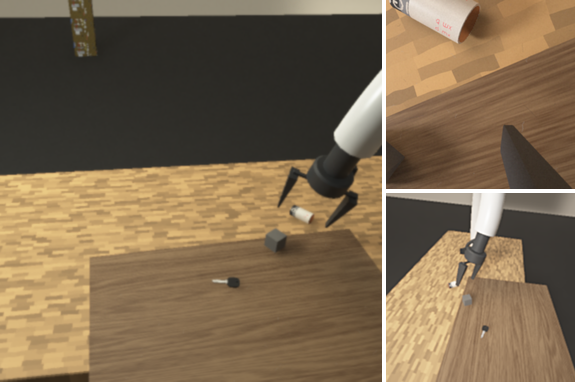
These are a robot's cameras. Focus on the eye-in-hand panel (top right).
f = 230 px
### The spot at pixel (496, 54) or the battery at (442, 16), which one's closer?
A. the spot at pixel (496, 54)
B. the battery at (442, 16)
B.

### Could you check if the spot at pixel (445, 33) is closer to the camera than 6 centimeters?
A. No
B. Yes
A.

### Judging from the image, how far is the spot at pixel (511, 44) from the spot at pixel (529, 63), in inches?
0.7 inches

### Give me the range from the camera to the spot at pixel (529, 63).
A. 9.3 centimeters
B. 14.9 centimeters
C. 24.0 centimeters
B.

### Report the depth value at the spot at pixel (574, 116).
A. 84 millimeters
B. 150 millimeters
B.

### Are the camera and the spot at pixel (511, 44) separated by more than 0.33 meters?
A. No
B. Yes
A.

